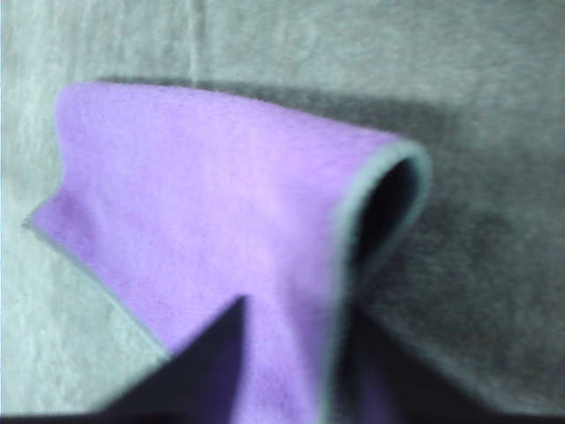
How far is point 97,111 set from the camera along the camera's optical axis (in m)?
0.216

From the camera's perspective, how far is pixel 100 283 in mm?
219

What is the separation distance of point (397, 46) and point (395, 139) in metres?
0.039

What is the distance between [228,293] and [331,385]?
5.8cm

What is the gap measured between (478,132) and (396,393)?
2.67 inches

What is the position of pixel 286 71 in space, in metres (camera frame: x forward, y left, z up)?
(0.149, 0.001, 0.052)

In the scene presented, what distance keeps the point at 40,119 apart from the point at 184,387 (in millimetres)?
349

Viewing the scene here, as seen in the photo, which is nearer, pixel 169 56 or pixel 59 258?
pixel 169 56

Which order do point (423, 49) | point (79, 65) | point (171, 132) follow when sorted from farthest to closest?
point (79, 65)
point (171, 132)
point (423, 49)

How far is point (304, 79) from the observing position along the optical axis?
0.143 metres

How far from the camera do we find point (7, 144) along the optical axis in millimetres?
413

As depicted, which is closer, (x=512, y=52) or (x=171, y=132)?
(x=512, y=52)

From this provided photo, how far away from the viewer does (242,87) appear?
0.166 metres

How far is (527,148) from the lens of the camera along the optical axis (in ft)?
0.313

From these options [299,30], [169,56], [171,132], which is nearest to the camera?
[299,30]

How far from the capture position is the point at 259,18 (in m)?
0.160

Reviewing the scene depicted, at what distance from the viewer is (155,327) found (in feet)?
0.603

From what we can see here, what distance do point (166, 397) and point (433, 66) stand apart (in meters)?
0.104

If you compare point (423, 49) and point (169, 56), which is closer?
point (423, 49)

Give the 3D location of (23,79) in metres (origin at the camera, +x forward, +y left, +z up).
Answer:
(0.381, 0.254, 0.126)

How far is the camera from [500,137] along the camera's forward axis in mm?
99

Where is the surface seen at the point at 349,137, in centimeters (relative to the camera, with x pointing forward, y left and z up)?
(10.4, -1.5, 1.9)

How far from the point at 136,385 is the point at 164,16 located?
193mm
